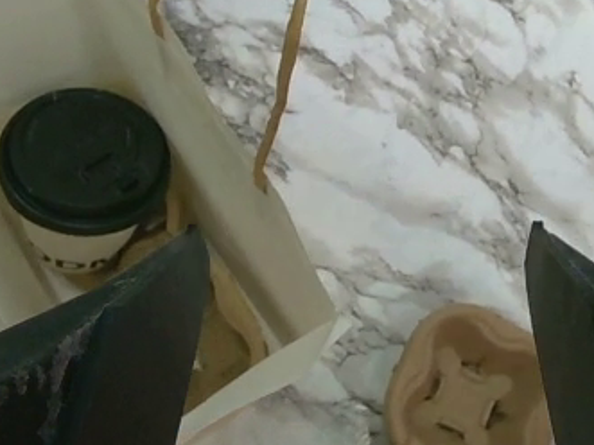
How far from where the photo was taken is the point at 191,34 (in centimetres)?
57.6

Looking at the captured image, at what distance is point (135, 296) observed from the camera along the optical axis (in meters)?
0.11

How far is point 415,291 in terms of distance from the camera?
524 mm

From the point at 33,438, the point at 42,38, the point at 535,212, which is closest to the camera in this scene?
the point at 33,438

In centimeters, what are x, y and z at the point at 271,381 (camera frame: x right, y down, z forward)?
(-0.8, 5.6, 26.3)

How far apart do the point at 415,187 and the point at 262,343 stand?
187 mm

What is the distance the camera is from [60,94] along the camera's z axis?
0.41m

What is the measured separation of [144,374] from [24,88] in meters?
0.32

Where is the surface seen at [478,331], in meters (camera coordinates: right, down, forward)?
(0.119, 0.071, 0.459)

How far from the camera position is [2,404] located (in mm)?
77

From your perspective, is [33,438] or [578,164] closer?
[33,438]

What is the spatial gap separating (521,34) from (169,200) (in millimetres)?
336

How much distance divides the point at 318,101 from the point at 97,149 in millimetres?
211

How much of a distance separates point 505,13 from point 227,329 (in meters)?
0.36

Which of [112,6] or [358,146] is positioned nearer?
[112,6]

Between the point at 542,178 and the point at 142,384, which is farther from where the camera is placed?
the point at 542,178

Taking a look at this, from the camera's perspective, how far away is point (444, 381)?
48.5 cm

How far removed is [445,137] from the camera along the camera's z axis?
0.56 metres

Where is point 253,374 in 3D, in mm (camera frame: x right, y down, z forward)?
(-16, 57, 281)

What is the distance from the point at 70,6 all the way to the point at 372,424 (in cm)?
32.8

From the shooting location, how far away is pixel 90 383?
9.6 cm

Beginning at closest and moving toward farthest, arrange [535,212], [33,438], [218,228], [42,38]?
1. [33,438]
2. [42,38]
3. [218,228]
4. [535,212]

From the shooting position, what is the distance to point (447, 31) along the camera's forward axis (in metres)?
0.58
